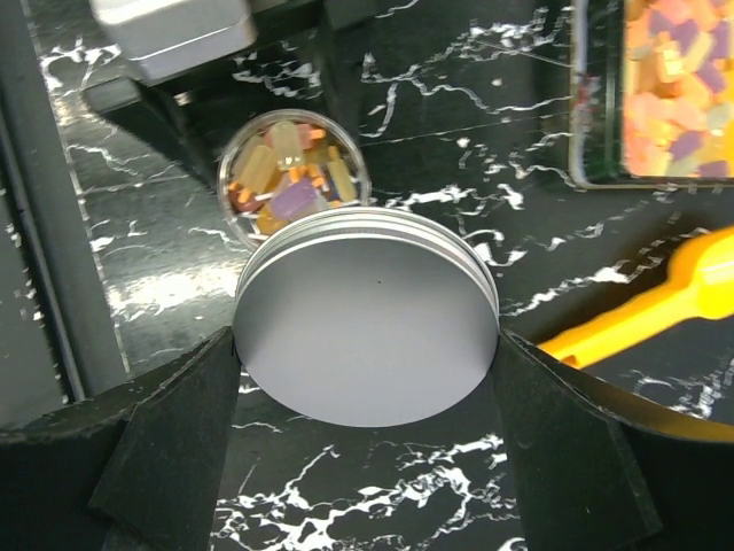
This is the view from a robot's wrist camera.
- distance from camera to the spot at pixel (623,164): 28.1 centimetres.
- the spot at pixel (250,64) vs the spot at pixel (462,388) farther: The spot at pixel (250,64).
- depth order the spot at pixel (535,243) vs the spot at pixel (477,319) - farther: The spot at pixel (535,243).
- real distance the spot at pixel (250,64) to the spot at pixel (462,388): 25.1 centimetres.
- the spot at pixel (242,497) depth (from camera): 31.9 centimetres.
